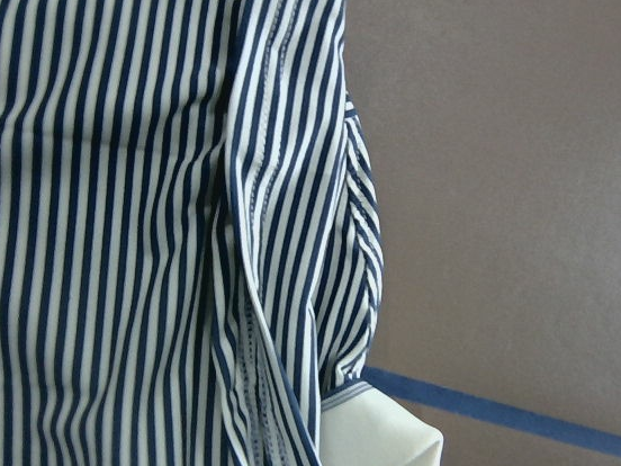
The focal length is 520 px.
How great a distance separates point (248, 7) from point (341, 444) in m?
0.17

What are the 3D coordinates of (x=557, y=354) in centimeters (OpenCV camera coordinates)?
(11.8, 5.8, 24.7)

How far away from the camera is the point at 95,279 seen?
0.19 metres

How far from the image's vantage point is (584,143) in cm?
25.8

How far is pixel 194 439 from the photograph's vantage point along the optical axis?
0.626 ft

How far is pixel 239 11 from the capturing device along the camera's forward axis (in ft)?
0.67

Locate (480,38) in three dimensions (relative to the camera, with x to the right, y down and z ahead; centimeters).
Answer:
(8.0, -9.1, 24.5)

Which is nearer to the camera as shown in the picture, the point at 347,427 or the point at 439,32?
the point at 347,427

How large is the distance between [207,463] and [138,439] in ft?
0.09

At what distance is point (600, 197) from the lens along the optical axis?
25.9cm

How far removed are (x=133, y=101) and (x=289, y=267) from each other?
0.273 ft

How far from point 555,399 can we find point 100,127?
23.1cm

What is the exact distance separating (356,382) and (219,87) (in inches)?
4.96

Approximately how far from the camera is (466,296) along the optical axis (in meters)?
0.23

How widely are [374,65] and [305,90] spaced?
4.4 cm

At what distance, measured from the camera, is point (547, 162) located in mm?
251

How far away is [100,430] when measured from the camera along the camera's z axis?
0.600ft

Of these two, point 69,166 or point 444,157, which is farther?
point 444,157

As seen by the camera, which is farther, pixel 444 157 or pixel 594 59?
pixel 594 59

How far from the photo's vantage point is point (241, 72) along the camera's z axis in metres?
0.20

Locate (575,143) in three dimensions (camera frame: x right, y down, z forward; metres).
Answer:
(0.131, -0.044, 0.256)

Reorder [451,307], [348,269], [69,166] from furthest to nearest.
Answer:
[451,307], [348,269], [69,166]

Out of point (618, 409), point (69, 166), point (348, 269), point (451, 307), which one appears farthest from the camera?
point (618, 409)
